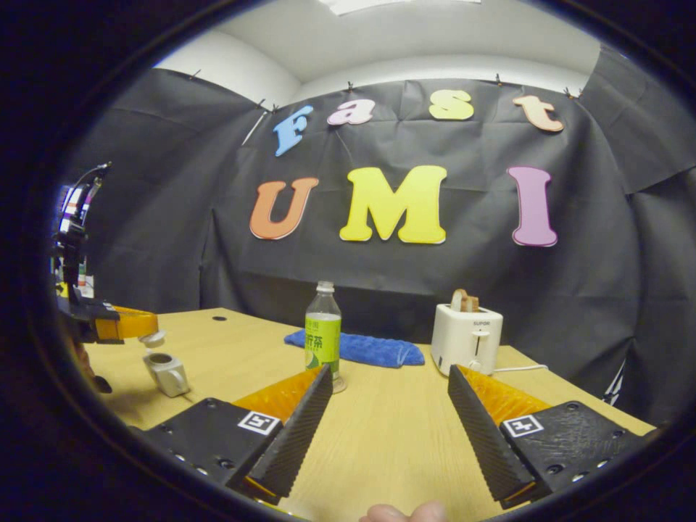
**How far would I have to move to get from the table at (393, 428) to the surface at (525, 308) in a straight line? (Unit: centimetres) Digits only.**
53.7

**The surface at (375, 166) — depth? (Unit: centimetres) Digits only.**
80.5

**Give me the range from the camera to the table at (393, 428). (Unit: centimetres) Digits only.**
24.0

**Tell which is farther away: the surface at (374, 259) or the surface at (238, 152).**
surface at (238, 152)

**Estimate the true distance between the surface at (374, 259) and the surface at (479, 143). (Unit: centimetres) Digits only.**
62.3

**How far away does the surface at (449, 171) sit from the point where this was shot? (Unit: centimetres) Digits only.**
67.5

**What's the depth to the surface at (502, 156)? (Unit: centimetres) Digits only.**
58.8

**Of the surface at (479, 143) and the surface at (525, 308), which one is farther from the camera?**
surface at (479, 143)

